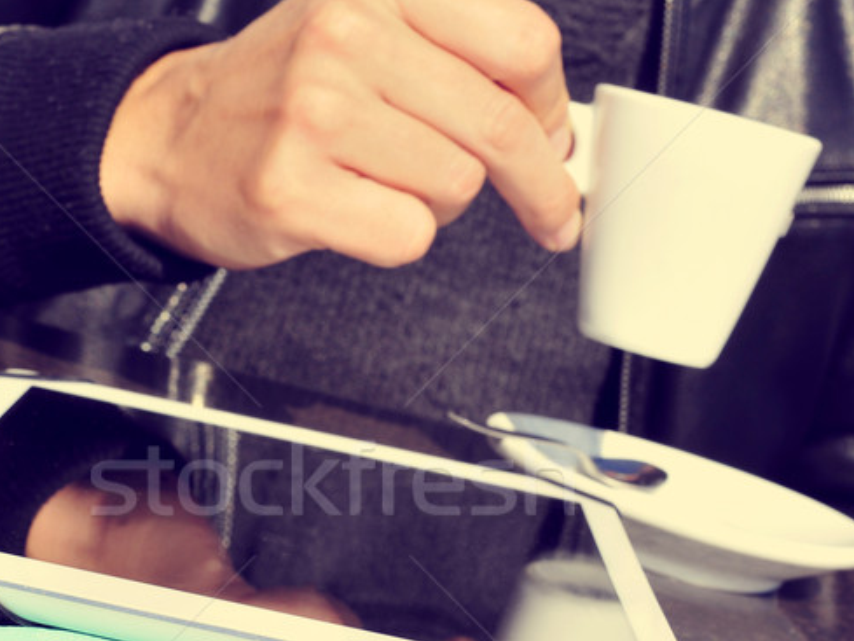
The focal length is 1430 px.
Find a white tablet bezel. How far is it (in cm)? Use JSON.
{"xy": [275, 627], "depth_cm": 27.6}
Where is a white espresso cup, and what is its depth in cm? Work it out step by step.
Position in the image: (678, 217)
Edge pixels: (654, 357), (695, 105)
Span in the image = √((695 − 654)² + (357 − 105)²) = 255 px
Actual span ≈ 6.9 cm
Distance = focal length × actual span / span in the image = 1430 × 6.9 / 255 = 38.7 cm
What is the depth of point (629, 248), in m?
0.40
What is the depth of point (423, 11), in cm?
39.1
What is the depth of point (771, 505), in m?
0.41
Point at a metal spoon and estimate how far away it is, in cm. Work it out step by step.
Position in the image: (584, 460)
Edge pixels: (449, 414), (661, 482)
Span in the image = √((661 − 449)² + (482 − 414)²) = 223 px
Actual span ≈ 6.4 cm
Distance = focal length × actual span / span in the image = 1430 × 6.4 / 223 = 41.0 cm
